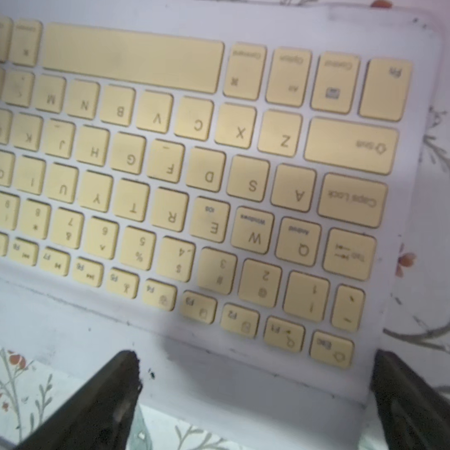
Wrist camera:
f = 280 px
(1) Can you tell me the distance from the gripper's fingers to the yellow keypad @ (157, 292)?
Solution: 4.8cm
